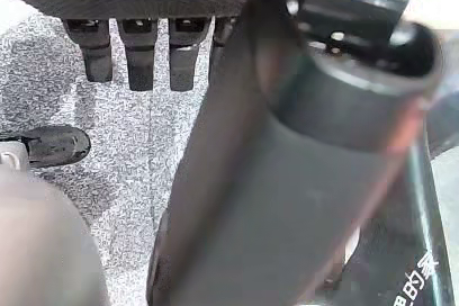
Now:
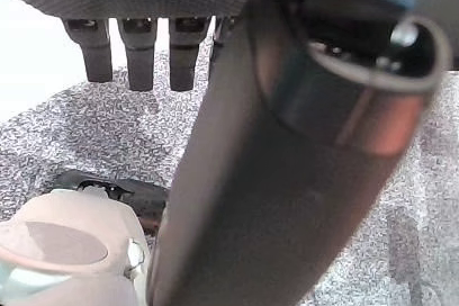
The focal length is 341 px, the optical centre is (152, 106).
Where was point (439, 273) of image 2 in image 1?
hidden
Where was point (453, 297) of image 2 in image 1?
hidden
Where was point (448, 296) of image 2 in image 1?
hidden
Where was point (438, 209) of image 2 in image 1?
hidden
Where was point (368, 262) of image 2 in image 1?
hidden
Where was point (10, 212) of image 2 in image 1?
out of view
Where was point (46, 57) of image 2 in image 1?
out of view
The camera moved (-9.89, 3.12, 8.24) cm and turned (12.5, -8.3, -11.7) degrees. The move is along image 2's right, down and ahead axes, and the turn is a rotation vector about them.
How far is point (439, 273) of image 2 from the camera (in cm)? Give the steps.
In image 1: hidden, so can't triangulate
Depth ~ 56.7 cm
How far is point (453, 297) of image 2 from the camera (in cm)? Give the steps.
In image 1: hidden, so can't triangulate
Depth ~ 56.4 cm
